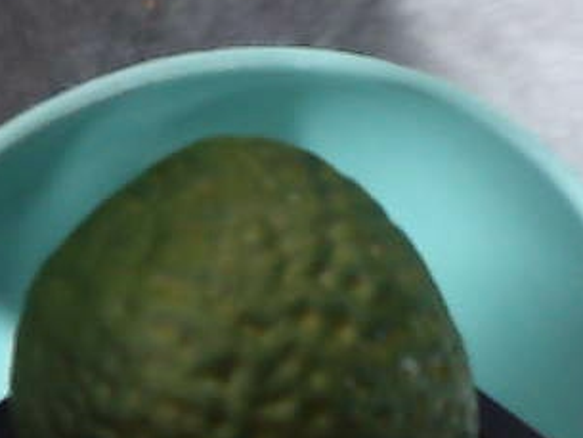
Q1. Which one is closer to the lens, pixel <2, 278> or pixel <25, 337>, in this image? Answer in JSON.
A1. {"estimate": "pixel <25, 337>"}

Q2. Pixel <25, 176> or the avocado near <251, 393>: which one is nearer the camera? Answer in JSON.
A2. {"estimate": "avocado near <251, 393>"}

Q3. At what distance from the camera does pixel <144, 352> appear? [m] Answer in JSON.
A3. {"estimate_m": 0.077}

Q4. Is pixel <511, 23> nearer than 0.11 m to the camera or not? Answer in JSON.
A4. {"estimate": false}

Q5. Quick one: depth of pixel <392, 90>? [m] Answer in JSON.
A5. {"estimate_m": 0.140}

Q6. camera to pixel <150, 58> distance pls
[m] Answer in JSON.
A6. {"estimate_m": 0.159}

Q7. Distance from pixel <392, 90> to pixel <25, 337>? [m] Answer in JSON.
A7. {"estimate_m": 0.075}

